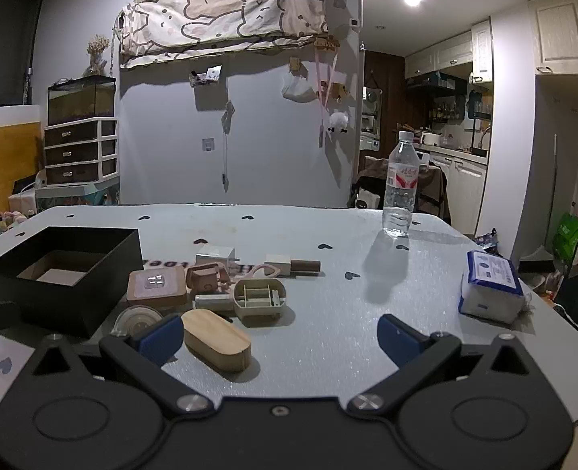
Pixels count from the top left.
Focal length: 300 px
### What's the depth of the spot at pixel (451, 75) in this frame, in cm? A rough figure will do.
Depth: 233 centimeters.

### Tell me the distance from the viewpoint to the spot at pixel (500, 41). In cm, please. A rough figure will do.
Its depth is about 127 centimeters.

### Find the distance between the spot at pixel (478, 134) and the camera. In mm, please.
It's 2231 millimeters away.

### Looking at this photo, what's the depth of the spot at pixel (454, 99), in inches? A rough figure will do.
102 inches.

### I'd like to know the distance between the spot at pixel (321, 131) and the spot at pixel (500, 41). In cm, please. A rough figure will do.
They're about 148 centimeters apart.

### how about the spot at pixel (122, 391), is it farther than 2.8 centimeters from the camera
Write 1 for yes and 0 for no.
1

